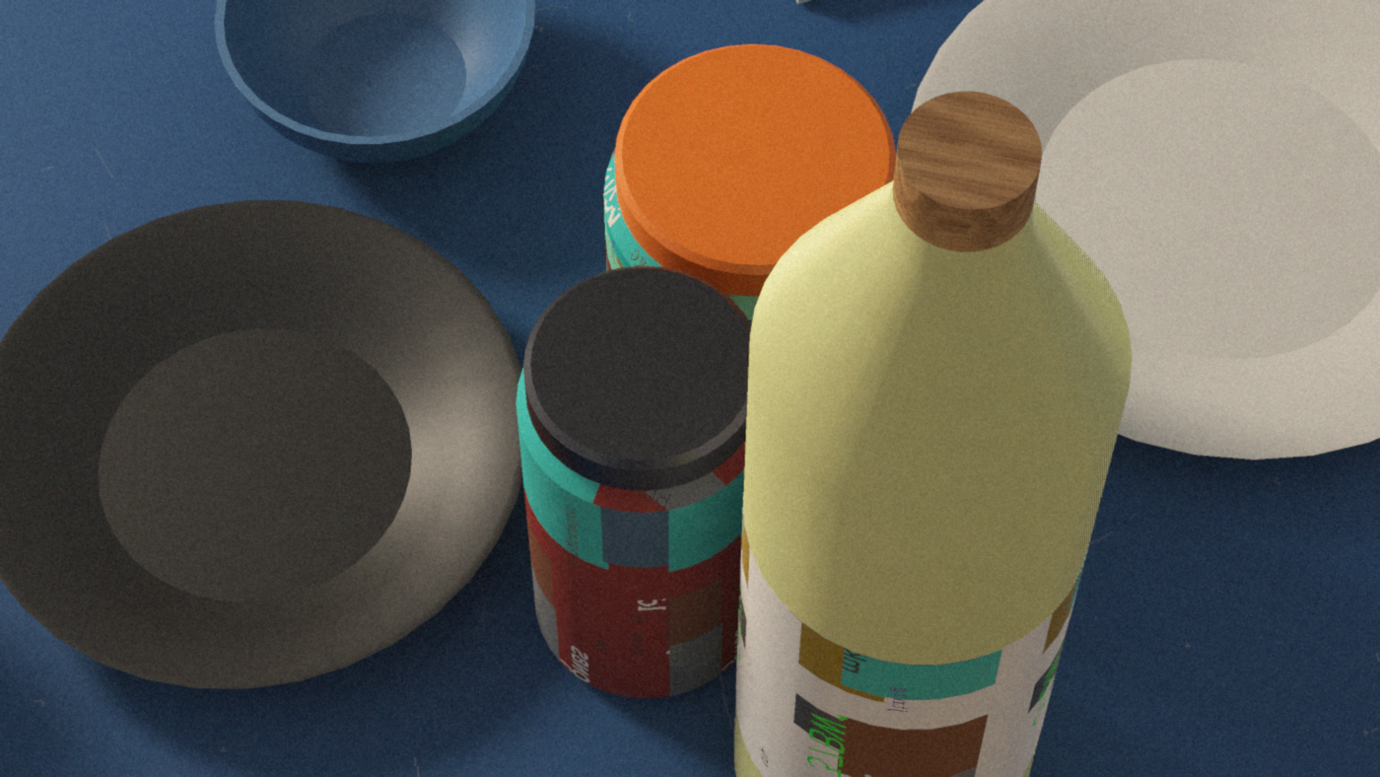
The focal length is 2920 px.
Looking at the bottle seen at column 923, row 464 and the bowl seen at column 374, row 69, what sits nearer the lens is the bottle.
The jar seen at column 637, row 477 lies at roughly 76 centimeters from the camera.
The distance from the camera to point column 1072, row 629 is 89 centimeters.
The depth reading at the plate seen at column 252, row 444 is 92 centimeters.
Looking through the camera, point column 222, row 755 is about 87 centimeters away.
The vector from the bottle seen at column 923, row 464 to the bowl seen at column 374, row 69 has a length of 41 centimeters.
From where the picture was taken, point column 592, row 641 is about 85 centimeters away.
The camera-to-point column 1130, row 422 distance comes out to 91 centimeters.
